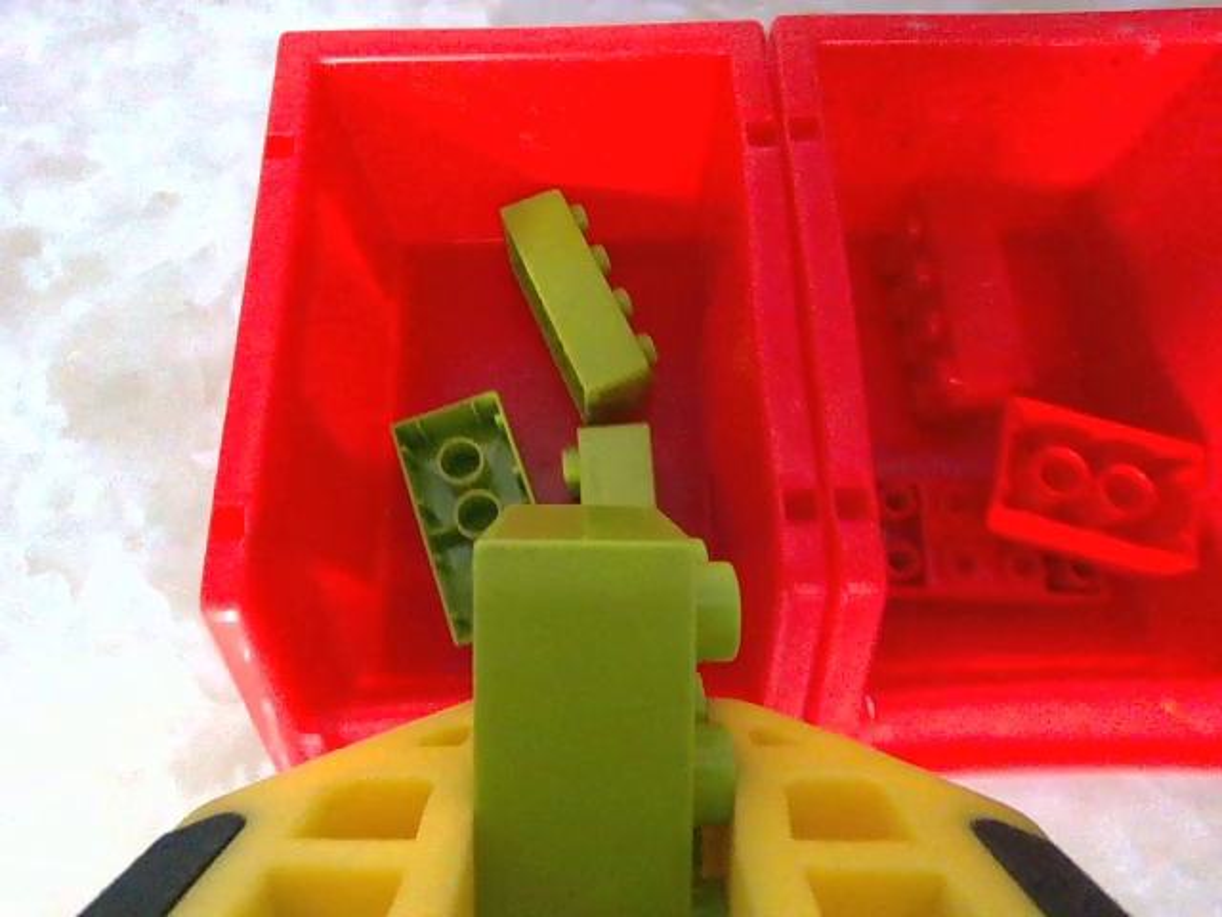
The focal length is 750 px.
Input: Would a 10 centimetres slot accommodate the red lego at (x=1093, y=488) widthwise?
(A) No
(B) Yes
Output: B
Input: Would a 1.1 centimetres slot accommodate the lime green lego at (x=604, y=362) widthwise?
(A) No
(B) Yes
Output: A
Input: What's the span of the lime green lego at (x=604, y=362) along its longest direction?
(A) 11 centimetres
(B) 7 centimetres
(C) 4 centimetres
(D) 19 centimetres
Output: B
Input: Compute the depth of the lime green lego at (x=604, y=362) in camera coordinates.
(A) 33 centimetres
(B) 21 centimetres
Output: B
